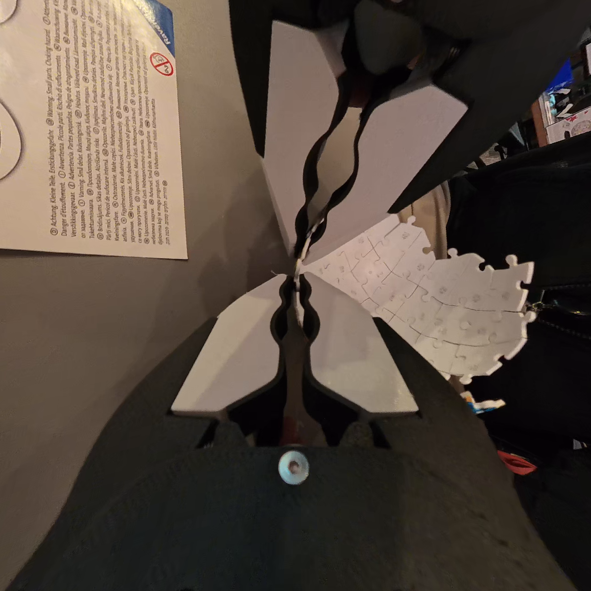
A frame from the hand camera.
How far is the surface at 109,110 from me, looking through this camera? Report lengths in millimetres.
123 mm.
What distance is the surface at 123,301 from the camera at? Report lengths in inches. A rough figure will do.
5 in.
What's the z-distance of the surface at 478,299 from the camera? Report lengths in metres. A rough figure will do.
0.16 m.
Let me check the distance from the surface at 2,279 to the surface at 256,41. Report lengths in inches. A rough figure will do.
5 in.
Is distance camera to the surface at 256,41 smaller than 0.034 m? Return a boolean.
False
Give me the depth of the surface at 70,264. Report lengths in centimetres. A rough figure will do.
11 cm.
